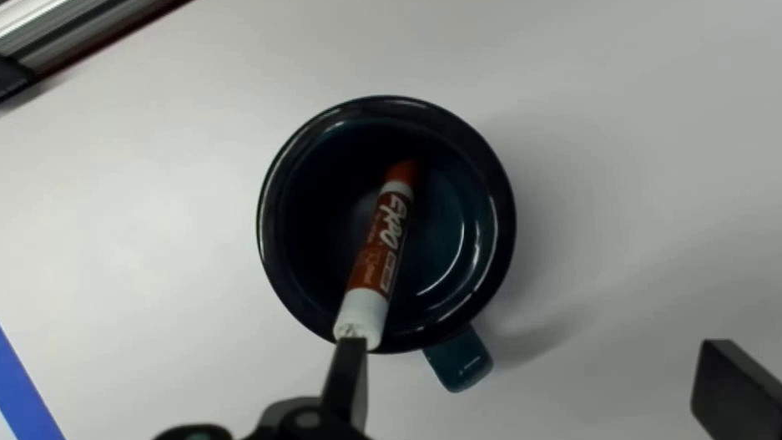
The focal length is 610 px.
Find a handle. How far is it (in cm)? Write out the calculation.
Pixel: (461, 359)
Edge pixels: (436, 374), (484, 345)
Size in the image = sqrt((484 - 436)**2 + (374 - 345)**2) = 56 px
Actual size ~ 2.5 cm
Distance = focal length * actual size / size in the image = 610 * 2.5 / 56 = 27.2 cm
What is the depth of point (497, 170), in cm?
25.1
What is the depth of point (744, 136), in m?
0.337
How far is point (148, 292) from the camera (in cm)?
34.0
